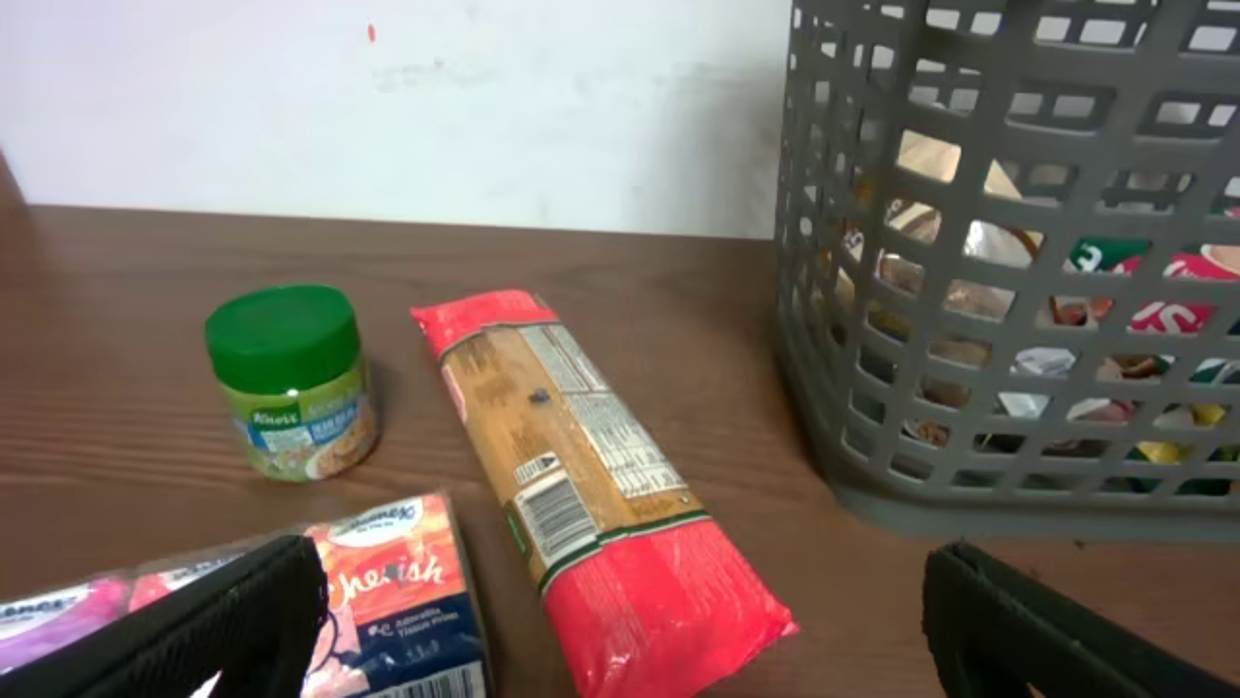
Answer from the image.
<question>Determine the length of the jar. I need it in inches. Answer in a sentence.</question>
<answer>That's around 3.9 inches.</answer>
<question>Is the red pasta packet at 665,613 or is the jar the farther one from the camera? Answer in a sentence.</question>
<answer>That would be the jar.</answer>
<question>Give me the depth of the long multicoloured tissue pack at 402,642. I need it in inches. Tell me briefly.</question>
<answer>Maybe 7.9 inches.</answer>
